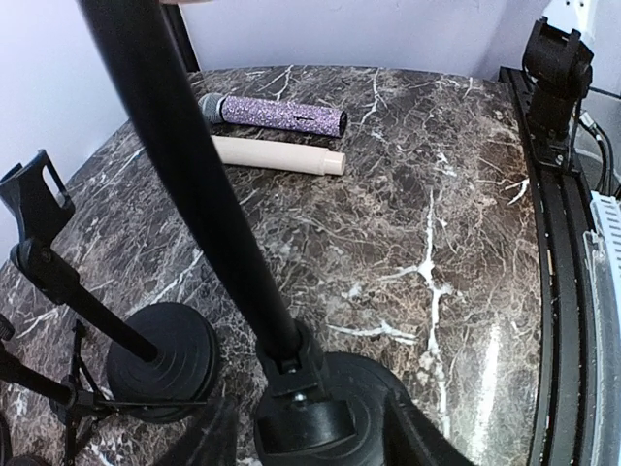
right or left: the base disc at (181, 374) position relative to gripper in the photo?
Left.
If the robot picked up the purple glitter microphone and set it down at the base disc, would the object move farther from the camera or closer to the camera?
Closer.
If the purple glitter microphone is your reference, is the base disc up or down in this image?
Down.
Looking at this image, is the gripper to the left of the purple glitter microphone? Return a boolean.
False
